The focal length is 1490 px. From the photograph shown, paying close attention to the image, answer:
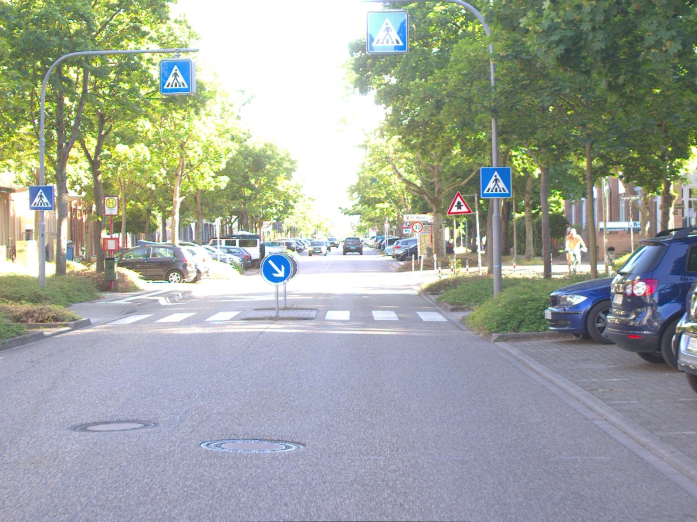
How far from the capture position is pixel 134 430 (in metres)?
12.1

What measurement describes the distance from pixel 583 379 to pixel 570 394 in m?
1.19

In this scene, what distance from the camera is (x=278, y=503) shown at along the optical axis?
8615 millimetres

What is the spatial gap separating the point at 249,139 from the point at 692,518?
6648cm

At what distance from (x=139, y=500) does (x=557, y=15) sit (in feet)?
35.7

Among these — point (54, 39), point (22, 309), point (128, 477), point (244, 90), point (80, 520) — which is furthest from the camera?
point (244, 90)

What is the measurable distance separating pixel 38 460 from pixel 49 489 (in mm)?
1258

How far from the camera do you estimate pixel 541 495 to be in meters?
9.07

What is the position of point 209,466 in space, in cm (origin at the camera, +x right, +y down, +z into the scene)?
(-93, 138, 1004)

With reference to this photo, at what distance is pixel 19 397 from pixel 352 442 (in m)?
5.09

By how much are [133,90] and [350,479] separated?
3225 centimetres

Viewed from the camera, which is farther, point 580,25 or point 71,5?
point 71,5

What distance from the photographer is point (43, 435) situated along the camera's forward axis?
38.9ft

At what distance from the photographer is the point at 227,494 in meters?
8.98

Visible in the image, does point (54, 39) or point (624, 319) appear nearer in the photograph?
point (624, 319)

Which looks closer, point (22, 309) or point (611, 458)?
point (611, 458)

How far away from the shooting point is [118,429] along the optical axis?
12171 mm

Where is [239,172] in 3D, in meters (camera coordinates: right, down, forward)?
(-5.64, -4.54, 77.34)

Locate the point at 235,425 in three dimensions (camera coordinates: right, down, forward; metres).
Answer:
(-0.94, 1.35, 12.36)

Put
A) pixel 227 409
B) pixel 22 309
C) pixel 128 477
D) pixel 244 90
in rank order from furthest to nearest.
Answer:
pixel 244 90
pixel 22 309
pixel 227 409
pixel 128 477

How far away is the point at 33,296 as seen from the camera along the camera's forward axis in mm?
34941

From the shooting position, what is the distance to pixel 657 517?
8.31 meters

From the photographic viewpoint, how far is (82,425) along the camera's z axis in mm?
12564
